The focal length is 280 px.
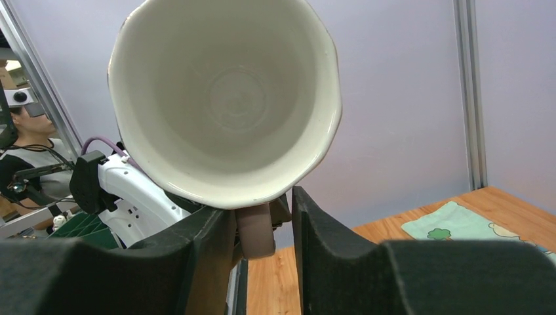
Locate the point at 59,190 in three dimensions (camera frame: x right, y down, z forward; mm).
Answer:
(-497, 80, 642)

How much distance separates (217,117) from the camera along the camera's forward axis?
135mm

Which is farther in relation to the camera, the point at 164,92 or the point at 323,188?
the point at 323,188

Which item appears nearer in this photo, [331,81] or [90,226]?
[331,81]

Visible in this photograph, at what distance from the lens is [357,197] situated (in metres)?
0.81

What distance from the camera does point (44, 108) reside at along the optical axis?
26.86 inches

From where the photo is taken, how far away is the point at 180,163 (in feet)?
0.35

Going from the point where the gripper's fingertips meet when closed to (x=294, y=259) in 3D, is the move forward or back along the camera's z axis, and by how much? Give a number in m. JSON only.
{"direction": "forward", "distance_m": 0.579}

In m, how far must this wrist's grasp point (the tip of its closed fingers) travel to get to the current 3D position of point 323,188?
0.67

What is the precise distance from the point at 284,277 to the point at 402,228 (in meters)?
0.32

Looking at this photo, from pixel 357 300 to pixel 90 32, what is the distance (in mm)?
816

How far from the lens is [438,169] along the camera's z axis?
80.3 centimetres

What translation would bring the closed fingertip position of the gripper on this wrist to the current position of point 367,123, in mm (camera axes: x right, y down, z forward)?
(253, -105, 606)

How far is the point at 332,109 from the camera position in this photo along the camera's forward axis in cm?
9.9

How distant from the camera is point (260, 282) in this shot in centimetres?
68.4

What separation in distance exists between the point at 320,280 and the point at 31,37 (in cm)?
87.9

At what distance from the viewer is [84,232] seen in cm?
92.2

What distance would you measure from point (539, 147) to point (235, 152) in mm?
760

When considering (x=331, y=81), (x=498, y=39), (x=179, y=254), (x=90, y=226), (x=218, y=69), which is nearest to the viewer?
(x=179, y=254)

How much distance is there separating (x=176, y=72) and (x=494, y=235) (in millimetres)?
717

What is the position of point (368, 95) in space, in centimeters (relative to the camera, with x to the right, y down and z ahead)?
(24.2, -15.7, 73.4)

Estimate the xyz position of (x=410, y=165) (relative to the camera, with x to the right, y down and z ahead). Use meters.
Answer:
(0.383, 0.028, 0.795)

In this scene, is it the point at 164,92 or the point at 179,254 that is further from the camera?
the point at 164,92

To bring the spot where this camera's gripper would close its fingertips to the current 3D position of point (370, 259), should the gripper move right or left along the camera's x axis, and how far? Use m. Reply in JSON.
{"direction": "right", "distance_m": 0.019}

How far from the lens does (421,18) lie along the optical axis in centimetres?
69.0

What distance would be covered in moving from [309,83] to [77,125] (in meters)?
0.80

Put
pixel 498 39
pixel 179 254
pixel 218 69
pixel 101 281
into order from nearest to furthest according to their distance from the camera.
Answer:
pixel 101 281 < pixel 179 254 < pixel 218 69 < pixel 498 39
